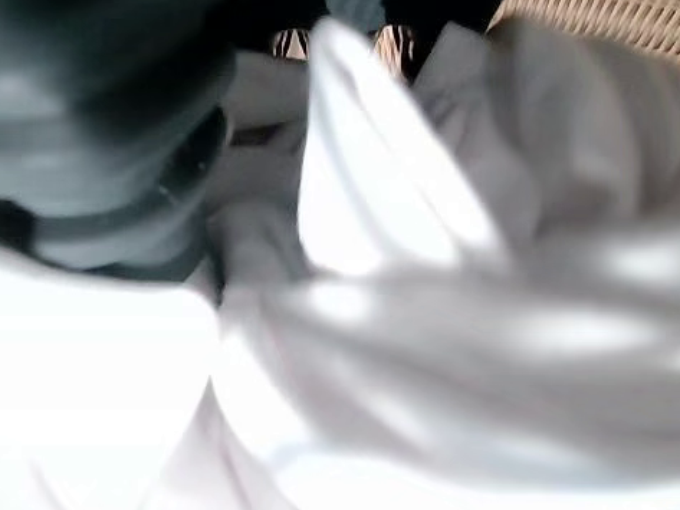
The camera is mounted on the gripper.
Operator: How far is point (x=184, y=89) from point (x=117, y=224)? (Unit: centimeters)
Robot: The distance is about 2.2 cm.
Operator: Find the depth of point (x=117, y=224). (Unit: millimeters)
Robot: Point (x=117, y=224) sits about 64 mm away.
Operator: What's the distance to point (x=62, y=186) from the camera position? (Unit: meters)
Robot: The camera is 0.057 m from point (x=62, y=186).
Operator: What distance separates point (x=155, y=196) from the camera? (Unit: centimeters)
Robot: The camera is 6.5 cm from point (x=155, y=196).
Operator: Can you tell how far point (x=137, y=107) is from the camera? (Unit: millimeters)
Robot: 55 mm, roughly.
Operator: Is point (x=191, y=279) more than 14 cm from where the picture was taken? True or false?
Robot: False
